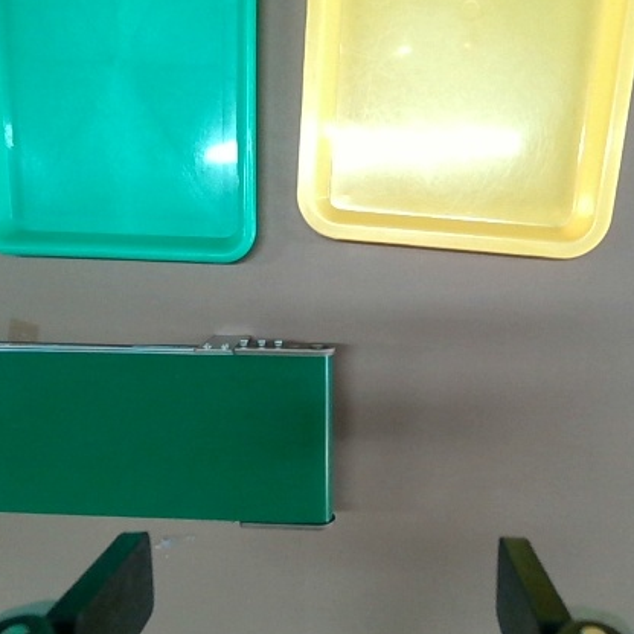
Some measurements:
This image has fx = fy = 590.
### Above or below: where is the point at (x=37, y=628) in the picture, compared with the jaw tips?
below

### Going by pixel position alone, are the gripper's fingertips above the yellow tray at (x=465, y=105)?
nope

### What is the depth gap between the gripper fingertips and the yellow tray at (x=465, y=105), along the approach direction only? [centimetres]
36.6 centimetres

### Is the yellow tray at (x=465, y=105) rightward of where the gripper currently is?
yep

